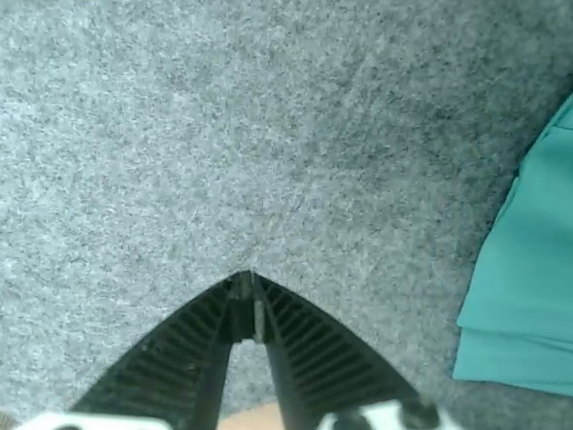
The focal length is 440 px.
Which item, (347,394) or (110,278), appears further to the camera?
(110,278)

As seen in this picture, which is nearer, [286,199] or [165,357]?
[165,357]

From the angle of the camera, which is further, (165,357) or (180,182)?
(180,182)

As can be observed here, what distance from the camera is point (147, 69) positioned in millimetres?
183

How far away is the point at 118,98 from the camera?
18.6 centimetres

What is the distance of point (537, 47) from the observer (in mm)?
180

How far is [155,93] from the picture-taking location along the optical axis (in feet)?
0.61

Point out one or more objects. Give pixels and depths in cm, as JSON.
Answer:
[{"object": "teal shirt", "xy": [542, 269], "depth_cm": 20.8}]

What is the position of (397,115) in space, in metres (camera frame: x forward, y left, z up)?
(0.188, -0.047, 0.043)

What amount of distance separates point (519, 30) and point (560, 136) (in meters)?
0.05

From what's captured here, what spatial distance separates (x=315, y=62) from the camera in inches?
7.16

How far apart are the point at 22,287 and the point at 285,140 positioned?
0.482ft

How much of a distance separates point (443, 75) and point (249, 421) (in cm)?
19.2

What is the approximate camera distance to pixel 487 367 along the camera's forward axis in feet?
0.73

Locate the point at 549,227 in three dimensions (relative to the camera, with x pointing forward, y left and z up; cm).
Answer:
(20.2, -11.9, -0.6)

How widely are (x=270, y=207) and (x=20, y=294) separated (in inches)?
5.17

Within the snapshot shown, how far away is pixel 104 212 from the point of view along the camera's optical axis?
0.20 metres

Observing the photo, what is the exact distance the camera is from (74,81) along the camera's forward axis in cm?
18.4
